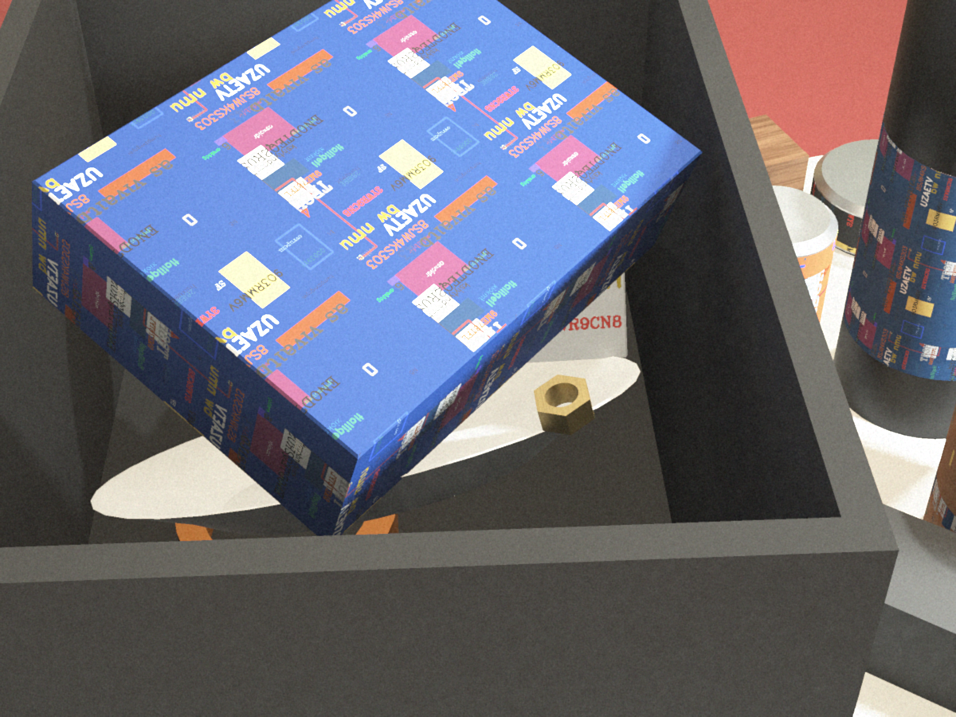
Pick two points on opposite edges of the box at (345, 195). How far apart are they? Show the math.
Physical span ≈ 15.1 cm
Opposite edges: (224, 65), (512, 375)
Apparent span = √((512 − 224)² + (375 − 65)²) = 423 px
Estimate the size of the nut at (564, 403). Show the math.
Physical span ≈ 1.9 cm
Opposite edges: (537, 410), (590, 398)
Apparent span = √((590 − 537)² + (410 − 398)²) = 54 px
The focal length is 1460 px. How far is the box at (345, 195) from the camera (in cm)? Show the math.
Distance from the camera = focal length × physical span / apparent span = 1460 × 15.1 / 423 = 52.1 cm
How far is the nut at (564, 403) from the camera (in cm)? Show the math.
Distance from the camera = focal length × physical span / apparent span = 1460 × 1.9 / 54 = 51.4 cm
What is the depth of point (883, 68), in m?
2.64
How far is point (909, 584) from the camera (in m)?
0.61
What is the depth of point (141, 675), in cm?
41.1
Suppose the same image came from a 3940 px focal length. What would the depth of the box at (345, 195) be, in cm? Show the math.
Distance from the camera = focal length × physical span / apparent span = 3940 × 15.1 / 423 = 140.6 cm
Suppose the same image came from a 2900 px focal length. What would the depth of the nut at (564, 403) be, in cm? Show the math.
Distance from the camera = focal length × physical span / apparent span = 2900 × 1.9 / 54 = 102.0 cm
